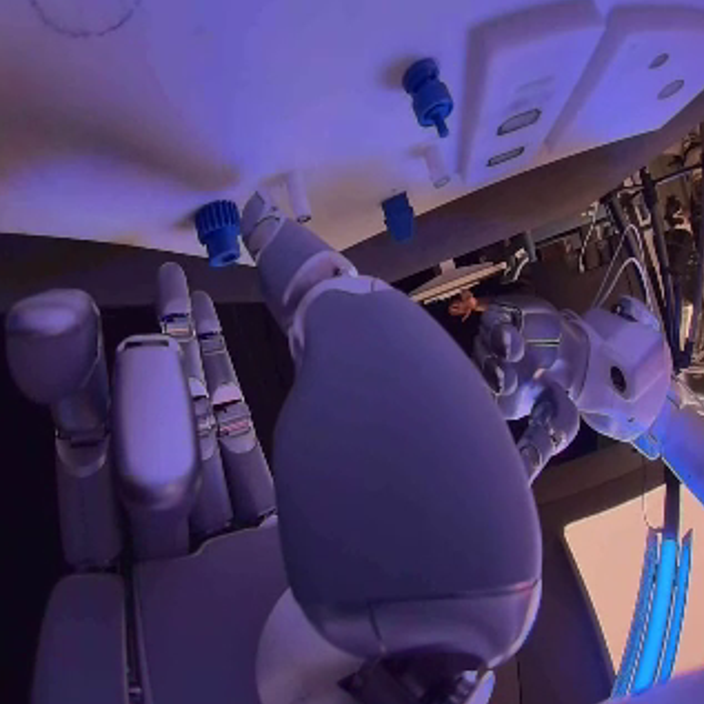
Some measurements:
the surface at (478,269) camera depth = 1468 mm
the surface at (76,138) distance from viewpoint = 52 mm
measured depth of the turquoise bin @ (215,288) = no turquoise bin visible
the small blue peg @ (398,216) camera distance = 191 mm
